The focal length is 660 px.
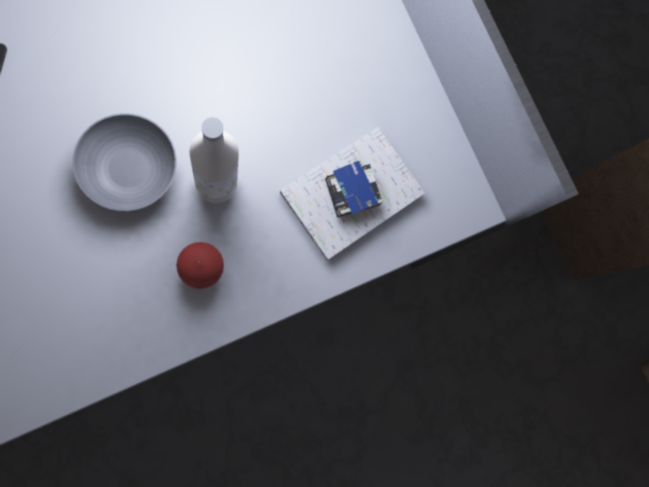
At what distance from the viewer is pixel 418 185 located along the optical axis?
1.227 meters

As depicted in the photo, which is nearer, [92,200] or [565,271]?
[92,200]

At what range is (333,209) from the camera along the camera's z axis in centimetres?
119.6

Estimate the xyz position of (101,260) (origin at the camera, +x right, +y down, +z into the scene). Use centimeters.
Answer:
(-38.8, 3.0, 114.3)

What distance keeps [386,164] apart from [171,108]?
41.0 cm

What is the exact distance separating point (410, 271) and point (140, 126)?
0.993 m

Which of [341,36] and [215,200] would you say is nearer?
[215,200]

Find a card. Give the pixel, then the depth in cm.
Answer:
(355, 187), 117.8 cm

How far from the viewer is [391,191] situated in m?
1.217

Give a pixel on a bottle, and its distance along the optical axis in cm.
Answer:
(214, 161), 97.9 cm

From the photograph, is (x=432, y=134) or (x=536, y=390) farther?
(x=536, y=390)

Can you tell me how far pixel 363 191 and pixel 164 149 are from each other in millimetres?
364

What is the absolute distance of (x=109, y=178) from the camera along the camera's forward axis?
116.4cm

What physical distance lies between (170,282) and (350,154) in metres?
0.401

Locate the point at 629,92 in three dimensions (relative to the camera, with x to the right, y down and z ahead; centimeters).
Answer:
(98.6, -48.7, 212.3)

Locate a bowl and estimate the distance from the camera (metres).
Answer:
[124,161], 1.173 metres

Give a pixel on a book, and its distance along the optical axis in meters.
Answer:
(351,226), 1.196 meters

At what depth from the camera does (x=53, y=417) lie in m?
1.090

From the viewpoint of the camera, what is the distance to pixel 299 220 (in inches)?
47.43

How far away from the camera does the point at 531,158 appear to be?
109.5 centimetres

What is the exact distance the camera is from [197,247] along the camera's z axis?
110.3 centimetres
